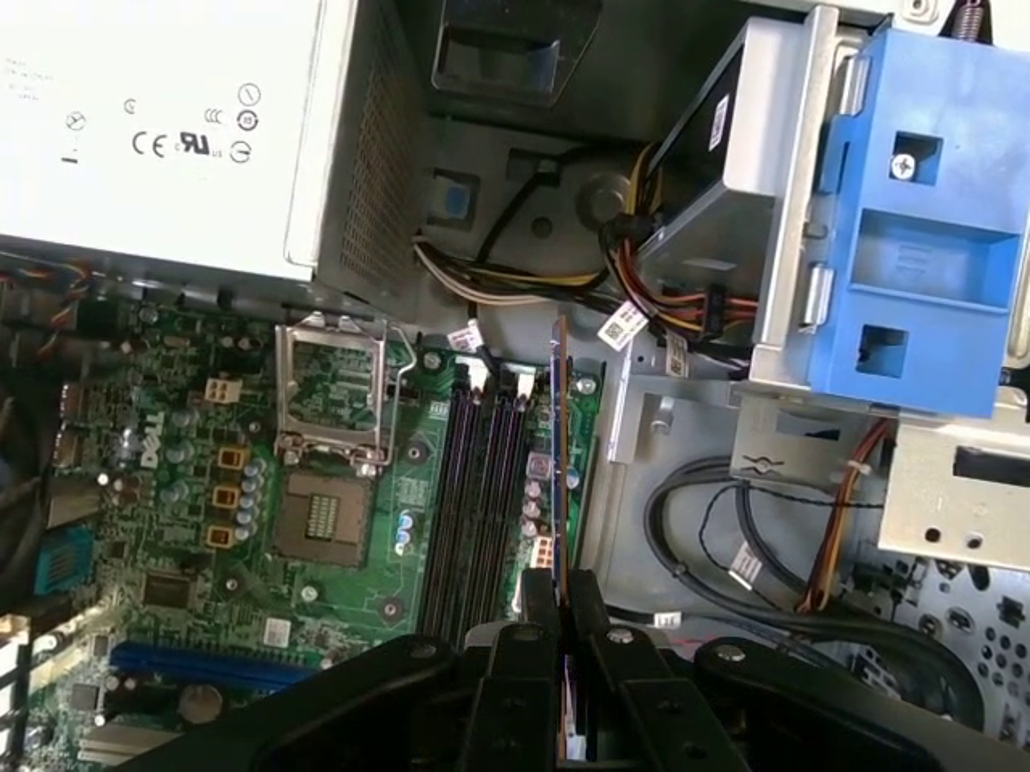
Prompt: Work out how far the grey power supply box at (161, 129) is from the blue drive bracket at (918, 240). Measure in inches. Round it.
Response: 7 in

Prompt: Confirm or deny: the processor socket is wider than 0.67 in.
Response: yes

